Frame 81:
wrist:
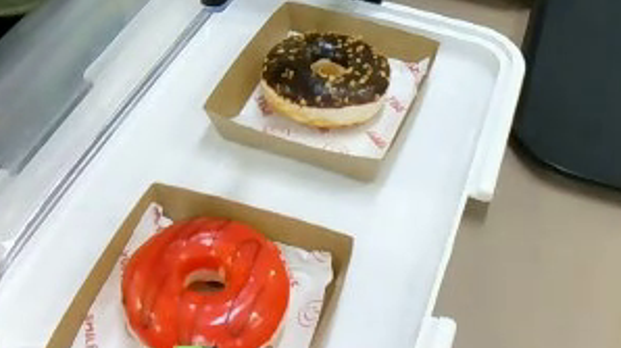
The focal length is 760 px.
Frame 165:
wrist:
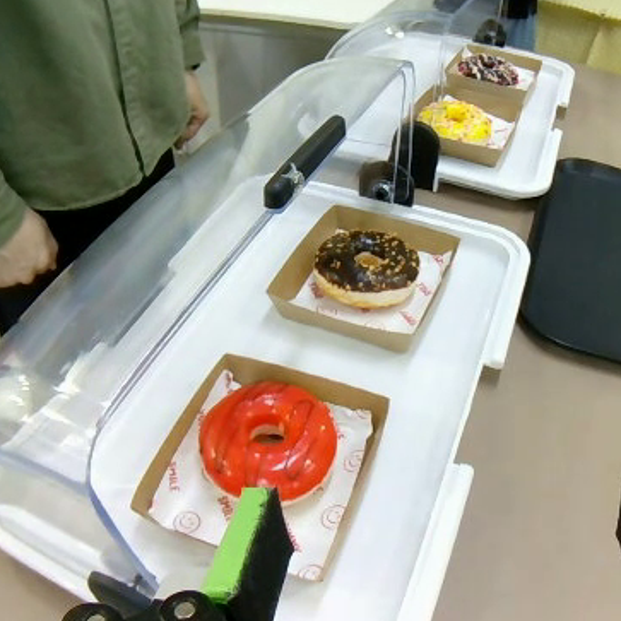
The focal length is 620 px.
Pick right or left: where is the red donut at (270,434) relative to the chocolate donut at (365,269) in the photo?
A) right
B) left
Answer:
B
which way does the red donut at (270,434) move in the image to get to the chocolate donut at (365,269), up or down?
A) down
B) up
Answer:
B
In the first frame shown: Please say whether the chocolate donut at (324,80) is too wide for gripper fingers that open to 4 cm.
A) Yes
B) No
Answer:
A
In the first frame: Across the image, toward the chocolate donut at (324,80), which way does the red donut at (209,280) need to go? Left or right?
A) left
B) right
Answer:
B
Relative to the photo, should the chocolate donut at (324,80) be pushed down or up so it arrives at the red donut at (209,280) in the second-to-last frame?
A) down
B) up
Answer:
A
